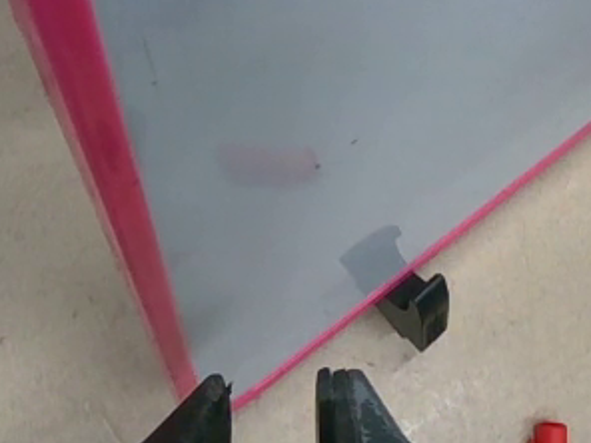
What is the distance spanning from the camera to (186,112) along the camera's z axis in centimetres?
10.8

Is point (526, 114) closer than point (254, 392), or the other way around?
point (526, 114)

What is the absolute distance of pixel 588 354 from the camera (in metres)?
0.317

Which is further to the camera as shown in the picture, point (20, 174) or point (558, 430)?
point (558, 430)

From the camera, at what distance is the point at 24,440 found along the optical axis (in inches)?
9.90

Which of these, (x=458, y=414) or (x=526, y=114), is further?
(x=458, y=414)

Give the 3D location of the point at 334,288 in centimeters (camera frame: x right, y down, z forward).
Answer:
(1.1, 1.8, 22.9)

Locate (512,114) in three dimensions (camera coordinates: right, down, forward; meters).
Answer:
(0.055, -0.027, 0.217)

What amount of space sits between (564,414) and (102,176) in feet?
0.821

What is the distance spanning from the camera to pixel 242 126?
12.1cm

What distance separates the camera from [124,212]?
119mm

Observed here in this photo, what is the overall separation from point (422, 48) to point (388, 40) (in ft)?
0.046

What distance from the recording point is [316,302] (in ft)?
0.749

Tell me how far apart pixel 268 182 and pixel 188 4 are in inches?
2.15

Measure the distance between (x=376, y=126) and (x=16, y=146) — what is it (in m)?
0.139

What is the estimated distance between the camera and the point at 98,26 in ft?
0.278

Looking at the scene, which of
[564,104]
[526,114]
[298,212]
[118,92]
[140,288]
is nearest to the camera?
[118,92]

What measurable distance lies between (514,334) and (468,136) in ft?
0.411

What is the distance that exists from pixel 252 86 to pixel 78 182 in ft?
0.522

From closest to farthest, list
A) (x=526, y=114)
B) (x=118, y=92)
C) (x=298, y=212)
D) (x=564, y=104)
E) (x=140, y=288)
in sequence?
(x=118, y=92)
(x=140, y=288)
(x=298, y=212)
(x=526, y=114)
(x=564, y=104)

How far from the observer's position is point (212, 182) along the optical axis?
0.129 m

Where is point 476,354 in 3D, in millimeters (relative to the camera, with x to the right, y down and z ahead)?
(64, 47, 302)

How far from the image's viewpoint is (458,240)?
303 mm
